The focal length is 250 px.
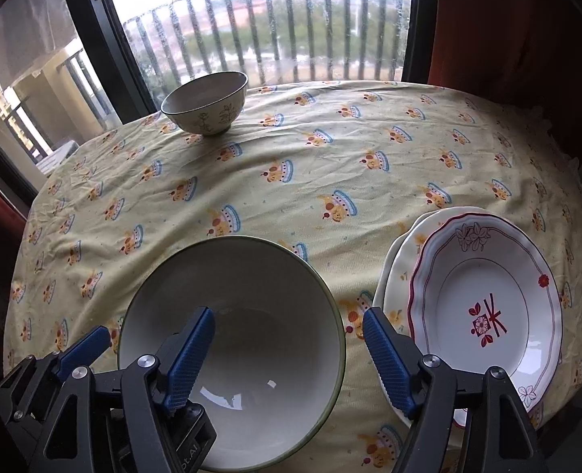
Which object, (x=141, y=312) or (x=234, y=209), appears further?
(x=234, y=209)

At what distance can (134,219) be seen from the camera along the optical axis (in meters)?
0.266

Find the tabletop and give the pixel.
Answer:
(331, 163)

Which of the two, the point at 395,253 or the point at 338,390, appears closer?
the point at 338,390

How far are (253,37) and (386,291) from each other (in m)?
0.627

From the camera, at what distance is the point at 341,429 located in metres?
0.145

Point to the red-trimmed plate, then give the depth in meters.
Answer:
[488,312], 0.154 meters

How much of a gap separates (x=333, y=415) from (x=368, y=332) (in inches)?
3.95

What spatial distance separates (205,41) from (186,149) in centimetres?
38.2

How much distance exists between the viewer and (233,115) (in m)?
0.301

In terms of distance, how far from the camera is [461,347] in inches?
5.66

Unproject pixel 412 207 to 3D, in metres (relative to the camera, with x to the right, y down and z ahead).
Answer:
(0.128, -0.031, 0.241)

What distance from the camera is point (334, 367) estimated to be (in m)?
0.097

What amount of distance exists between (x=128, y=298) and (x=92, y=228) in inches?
5.88

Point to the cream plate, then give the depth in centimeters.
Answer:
(395, 268), 16.7 centimeters

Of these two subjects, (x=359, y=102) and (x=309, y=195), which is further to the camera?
(x=359, y=102)

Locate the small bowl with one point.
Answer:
(205,104)

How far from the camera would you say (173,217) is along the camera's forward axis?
259 mm

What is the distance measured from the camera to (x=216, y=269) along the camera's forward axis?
0.487ft

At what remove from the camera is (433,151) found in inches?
11.38

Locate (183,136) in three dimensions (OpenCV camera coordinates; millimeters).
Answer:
(-169, -159, 346)
